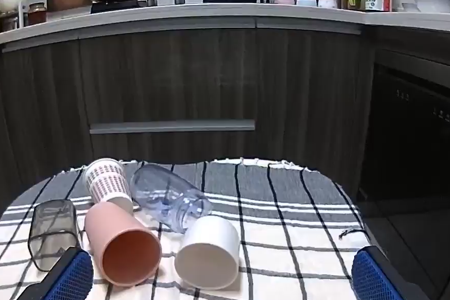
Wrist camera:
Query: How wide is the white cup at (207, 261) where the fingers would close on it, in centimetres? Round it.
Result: 6 cm
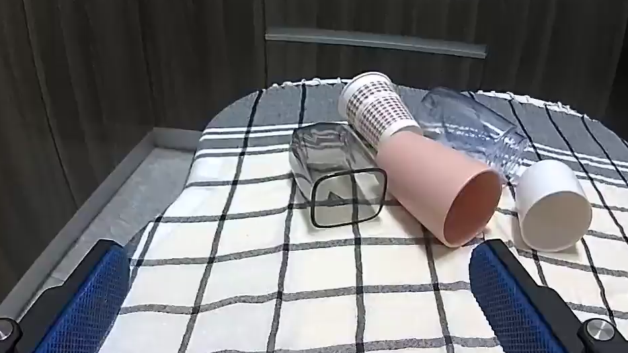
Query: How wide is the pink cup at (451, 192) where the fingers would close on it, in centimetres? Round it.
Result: 7 cm
